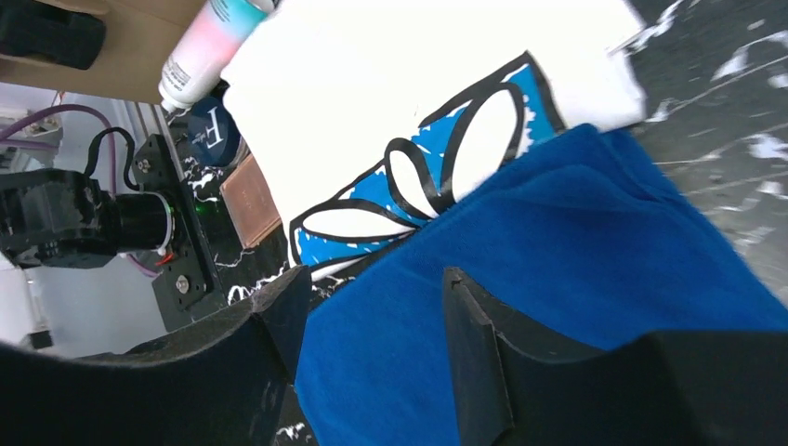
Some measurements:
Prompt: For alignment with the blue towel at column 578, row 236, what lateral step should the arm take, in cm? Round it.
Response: 10 centimeters right

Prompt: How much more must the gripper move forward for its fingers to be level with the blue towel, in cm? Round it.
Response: 5 centimeters

